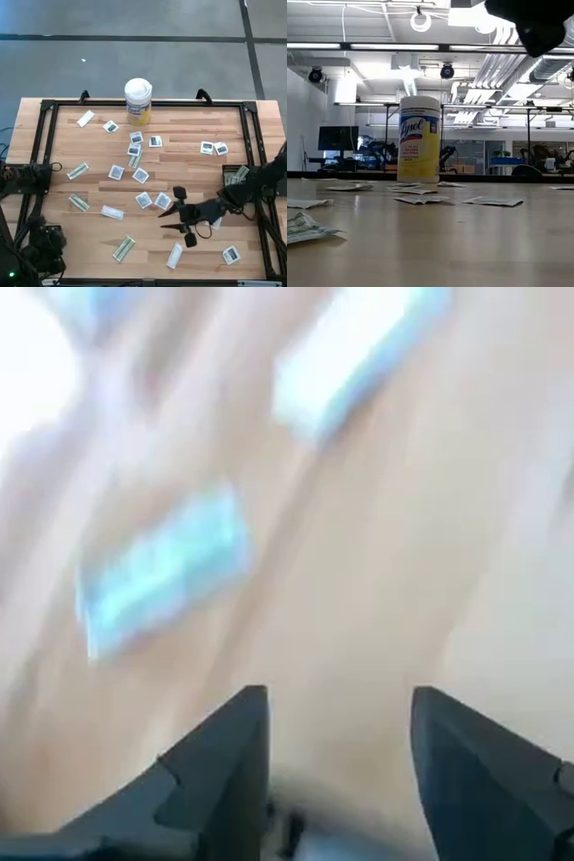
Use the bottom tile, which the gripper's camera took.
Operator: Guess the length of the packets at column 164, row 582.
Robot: 0.091 m
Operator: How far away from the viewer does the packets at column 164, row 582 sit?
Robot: 0.267 m
